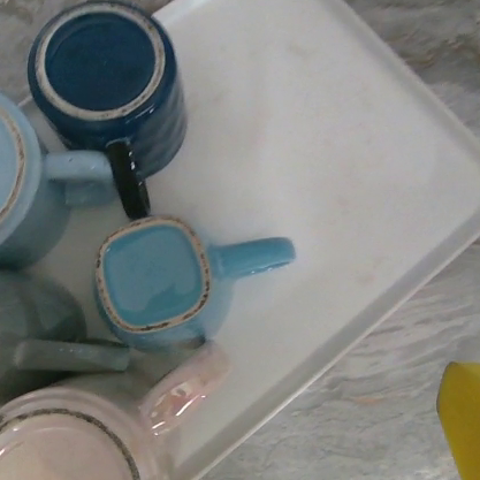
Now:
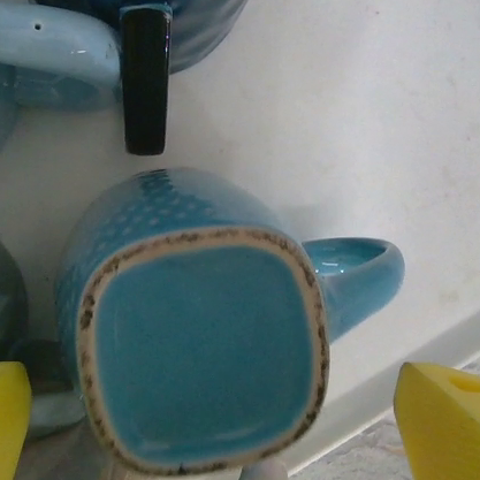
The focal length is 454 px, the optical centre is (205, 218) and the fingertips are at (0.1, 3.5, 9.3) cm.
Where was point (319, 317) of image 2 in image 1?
[200, 249]
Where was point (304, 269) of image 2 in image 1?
[190, 230]
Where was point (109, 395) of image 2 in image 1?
[112, 296]
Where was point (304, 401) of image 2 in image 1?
[200, 289]
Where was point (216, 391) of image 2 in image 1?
[159, 290]
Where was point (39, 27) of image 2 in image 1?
[71, 160]
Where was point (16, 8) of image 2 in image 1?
[60, 154]
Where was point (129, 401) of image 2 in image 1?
[121, 298]
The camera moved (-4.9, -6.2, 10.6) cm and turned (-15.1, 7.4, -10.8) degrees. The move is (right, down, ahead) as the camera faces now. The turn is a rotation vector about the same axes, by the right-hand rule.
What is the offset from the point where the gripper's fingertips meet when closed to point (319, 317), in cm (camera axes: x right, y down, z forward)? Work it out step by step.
In image 1: (200, 249)
Lens distortion: small
Without the rotation = (200, 249) rotated by (15.1, -7.4, 10.8) degrees = (146, 121)
Disparity in y = 121 − 317 = -196 px
Pixels from centre = 121 − 218 = -97 px
Depth = (focal length × move down − pixels from centre × move ahead) ÷ disparity = (454 × (-6.2) − (-97) × 10.6) ÷ (-196) = (-2814.8 − (-1028.2)) ÷ (-196) = -1786.6 ÷ (-196) = 9.1 cm
Right of the camera = (x − centre x) × depth ÷ focal length = (319 − 205) × 9.1 ÷ 454 = 2.3 cm
Down from the camera = (y − centre y) × depth ÷ focal length = (317 − 218) × 9.1 ÷ 454 = 2.0 cm
Offset = (right, down, depth) − fingertips = (2.3, 2.0, 9.1) − (0.1, 3.5, 9.3) = (2.2, -1.5, -0.2) cm
Between the fingers? maybe
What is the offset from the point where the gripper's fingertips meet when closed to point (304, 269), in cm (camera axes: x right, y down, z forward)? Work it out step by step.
In image 1: (190, 230)
Lens distortion: small
Without the rotation = (190, 230) rotated by (15.1, -7.4, 10.8) degrees = (139, 99)
Disparity in y = 99 − 269 = -170 px
Pixels from centre = 99 − 218 = -119 px
Depth = (focal length × move down − pixels from centre × move ahead) ÷ disparity = (454 × (-6.2) − (-119) × 10.6) ÷ (-170) = (-2814.8 − (-1261.4)) ÷ (-170) = -1553.4 ÷ (-170) = 9.1 cm
Right of the camera = (x − centre x) × depth ÷ focal length = (304 − 205) × 9.1 ÷ 454 = 2.0 cm
Down from the camera = (y − centre y) × depth ÷ focal length = (269 − 218) × 9.1 ÷ 454 = 1.0 cm
Offset = (right, down, depth) − fingertips = (2.0, 1.0, 9.1) − (0.1, 3.5, 9.3) = (1.9, -2.5, -0.2) cm
Between the fingers? no
